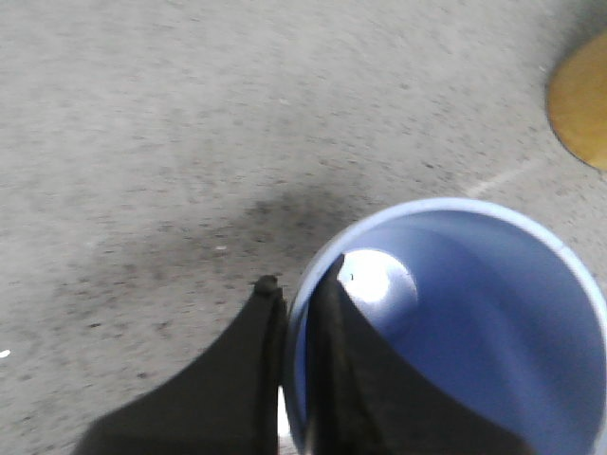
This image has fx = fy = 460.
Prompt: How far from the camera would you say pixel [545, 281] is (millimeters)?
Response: 136 millimeters

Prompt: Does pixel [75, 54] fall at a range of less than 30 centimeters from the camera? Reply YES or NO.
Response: YES

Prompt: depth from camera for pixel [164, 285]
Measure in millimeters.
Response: 236 millimeters

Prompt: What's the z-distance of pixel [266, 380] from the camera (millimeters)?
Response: 79 millimeters

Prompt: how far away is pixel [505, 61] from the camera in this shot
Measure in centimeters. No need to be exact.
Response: 28 centimeters

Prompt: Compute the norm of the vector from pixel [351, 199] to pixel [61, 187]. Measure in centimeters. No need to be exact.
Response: 15 centimeters

